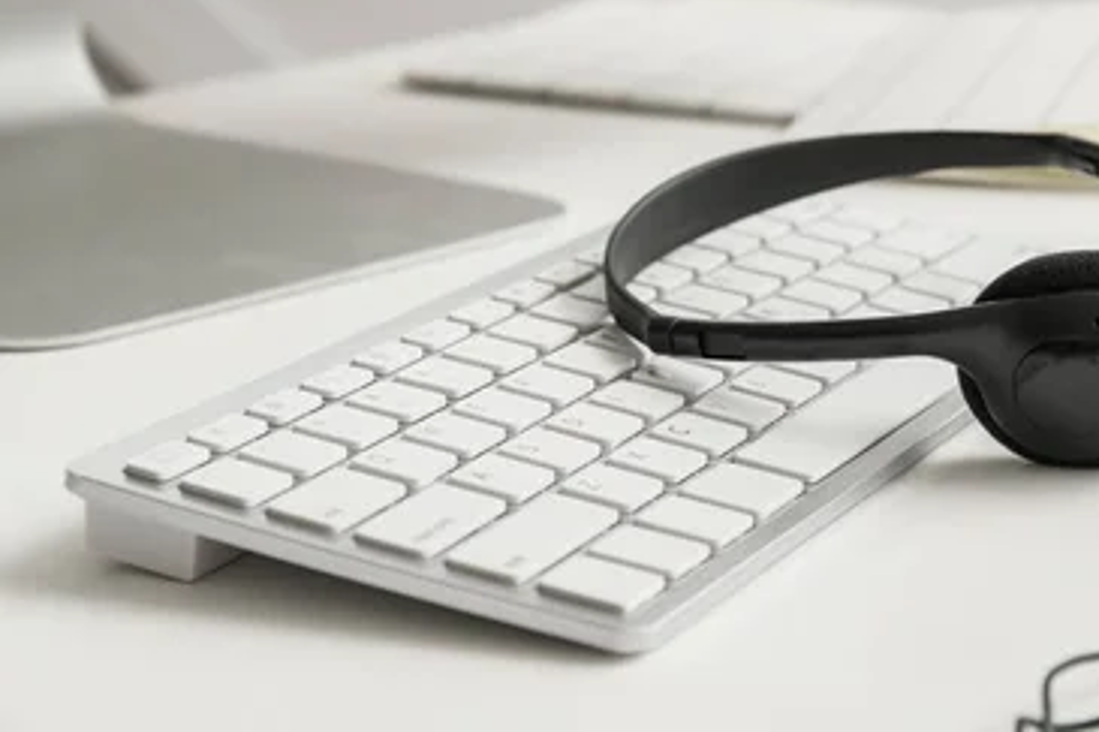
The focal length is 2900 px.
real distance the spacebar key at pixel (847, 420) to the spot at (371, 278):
7.6 inches.
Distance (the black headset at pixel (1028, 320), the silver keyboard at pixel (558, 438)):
4.2 inches.
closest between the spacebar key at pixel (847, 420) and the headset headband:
The spacebar key.
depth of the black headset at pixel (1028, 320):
25.0 inches.
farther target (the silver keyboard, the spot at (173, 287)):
The spot at (173, 287).
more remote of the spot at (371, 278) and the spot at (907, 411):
The spot at (371, 278).
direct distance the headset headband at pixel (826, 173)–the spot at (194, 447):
10.2 inches.
